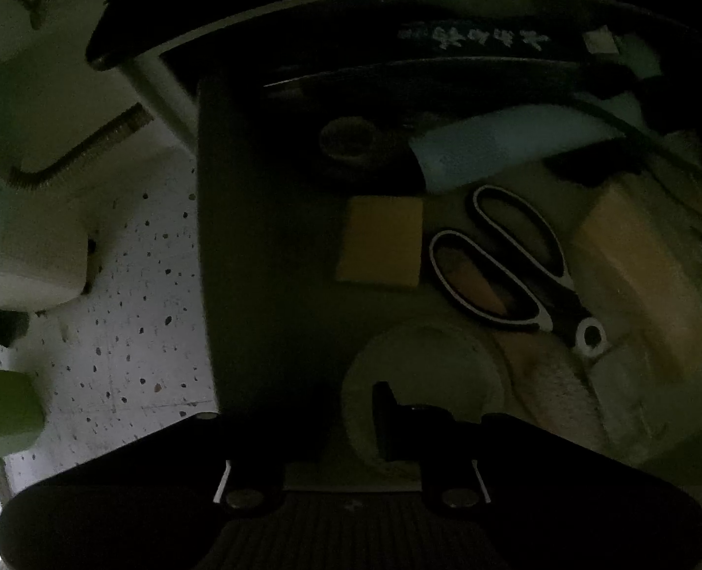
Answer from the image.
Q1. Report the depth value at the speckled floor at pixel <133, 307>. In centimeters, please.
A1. about 68.9cm

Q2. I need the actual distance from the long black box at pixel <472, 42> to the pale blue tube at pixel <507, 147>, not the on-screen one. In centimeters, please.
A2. about 6.6cm

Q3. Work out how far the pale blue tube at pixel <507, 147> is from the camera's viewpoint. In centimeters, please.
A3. about 18.7cm

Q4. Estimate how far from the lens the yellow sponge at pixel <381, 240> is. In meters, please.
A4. about 0.198m

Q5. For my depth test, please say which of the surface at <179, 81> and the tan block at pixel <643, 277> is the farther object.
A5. the tan block at pixel <643, 277>

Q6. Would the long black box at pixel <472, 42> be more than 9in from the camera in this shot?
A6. no

